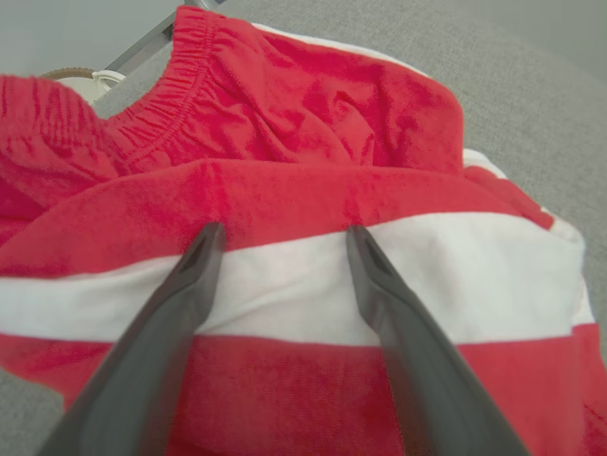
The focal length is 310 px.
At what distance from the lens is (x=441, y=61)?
181 mm

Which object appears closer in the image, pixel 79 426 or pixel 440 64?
pixel 79 426

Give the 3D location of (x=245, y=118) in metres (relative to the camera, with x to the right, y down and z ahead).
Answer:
(-0.028, -0.053, 0.145)

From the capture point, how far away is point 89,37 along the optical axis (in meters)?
0.420

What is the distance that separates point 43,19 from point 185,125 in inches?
16.39

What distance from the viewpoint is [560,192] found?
151mm

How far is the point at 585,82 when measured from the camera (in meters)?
0.193

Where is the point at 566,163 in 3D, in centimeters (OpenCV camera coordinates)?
(13.0, -3.2, 15.9)

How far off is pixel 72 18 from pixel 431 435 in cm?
57.9

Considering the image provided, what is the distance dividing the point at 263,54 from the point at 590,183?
0.174m

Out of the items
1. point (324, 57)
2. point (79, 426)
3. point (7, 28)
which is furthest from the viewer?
point (7, 28)

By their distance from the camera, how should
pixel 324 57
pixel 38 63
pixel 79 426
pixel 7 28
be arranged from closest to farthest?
1. pixel 79 426
2. pixel 324 57
3. pixel 7 28
4. pixel 38 63

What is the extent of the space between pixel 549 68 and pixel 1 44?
0.553 metres

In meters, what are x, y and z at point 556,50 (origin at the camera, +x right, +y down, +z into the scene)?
(0.166, -0.116, 0.205)

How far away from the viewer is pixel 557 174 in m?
0.155

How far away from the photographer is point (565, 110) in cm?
17.6

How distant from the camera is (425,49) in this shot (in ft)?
0.610

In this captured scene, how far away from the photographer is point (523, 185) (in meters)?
0.149

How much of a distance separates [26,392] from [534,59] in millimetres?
305

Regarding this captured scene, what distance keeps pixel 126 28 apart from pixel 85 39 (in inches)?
3.21

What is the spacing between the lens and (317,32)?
0.606 feet

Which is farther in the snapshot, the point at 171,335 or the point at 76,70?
the point at 76,70

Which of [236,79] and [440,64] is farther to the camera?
[440,64]
